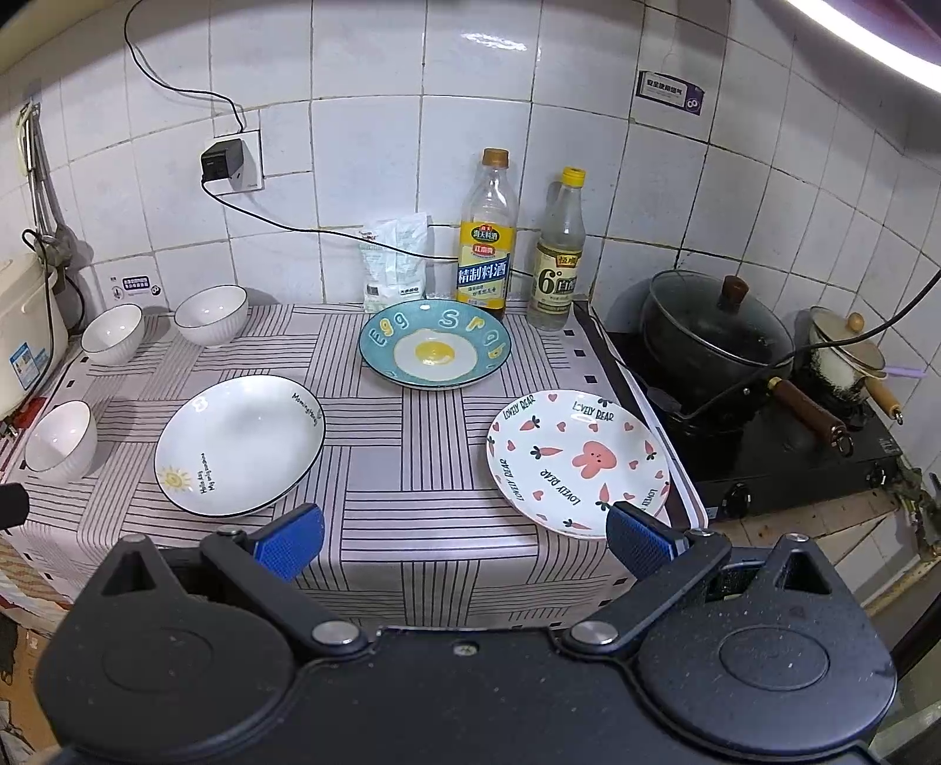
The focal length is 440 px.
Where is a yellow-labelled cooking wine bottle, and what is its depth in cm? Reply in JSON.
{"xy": [488, 213], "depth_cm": 54.9}
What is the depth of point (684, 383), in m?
0.56
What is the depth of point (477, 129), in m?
0.52
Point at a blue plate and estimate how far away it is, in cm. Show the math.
Position in the image: (419, 343)
Edges: (359, 344), (510, 344)
Size in pixels = 510 - 359 = 151 px
Actual size ≈ 20.0 cm
Distance from the camera = focal length · actual size / size in pixels = 440 · 20.0 / 151 = 58.3 cm
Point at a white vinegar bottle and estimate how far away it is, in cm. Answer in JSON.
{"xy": [560, 245], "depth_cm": 57.0}
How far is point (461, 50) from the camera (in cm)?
43.3
